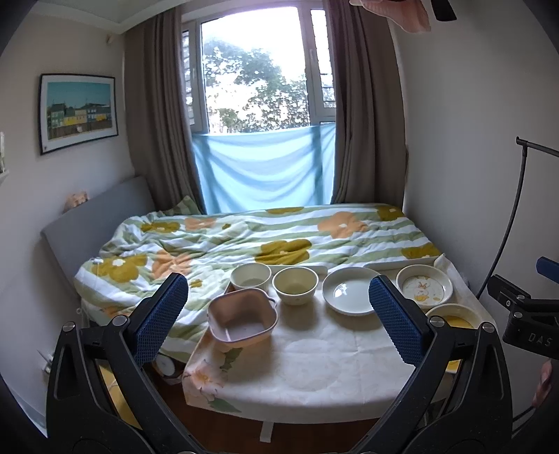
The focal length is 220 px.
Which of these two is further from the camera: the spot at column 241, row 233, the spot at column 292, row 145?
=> The spot at column 292, row 145.
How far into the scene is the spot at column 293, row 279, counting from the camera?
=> 55.1 cm.
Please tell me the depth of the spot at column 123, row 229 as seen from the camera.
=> 105.9 cm.
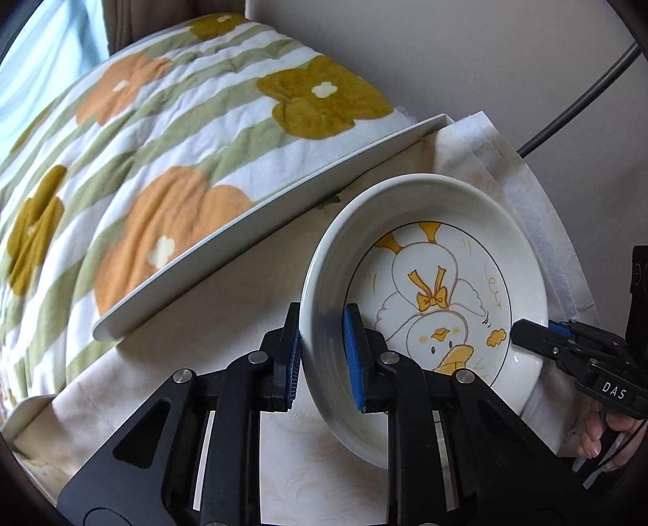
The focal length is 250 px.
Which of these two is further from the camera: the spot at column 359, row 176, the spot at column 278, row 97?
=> The spot at column 278, row 97.
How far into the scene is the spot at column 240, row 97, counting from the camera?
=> 38.7 cm.
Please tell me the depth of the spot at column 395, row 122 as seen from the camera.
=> 40.6 cm.
